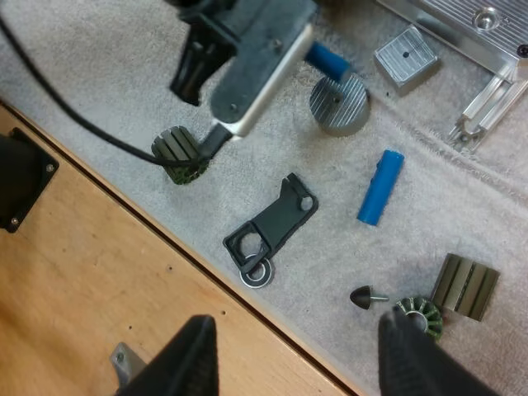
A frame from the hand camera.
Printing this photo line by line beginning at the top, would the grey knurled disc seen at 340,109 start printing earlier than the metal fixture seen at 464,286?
yes
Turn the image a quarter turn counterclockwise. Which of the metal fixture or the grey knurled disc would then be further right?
the metal fixture
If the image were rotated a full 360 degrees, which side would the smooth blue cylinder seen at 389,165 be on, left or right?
right
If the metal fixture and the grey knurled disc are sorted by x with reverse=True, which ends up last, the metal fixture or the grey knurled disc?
the grey knurled disc
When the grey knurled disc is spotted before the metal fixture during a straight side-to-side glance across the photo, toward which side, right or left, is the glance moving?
right
